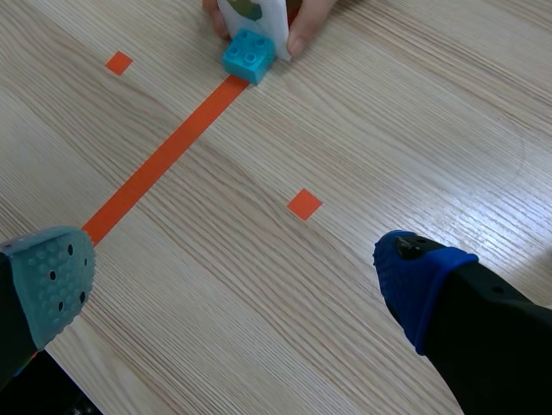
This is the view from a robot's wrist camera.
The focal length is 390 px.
Question: is the brick at <247, 54> thinner than 0.05 m across
Reply YES or NO.
Answer: YES

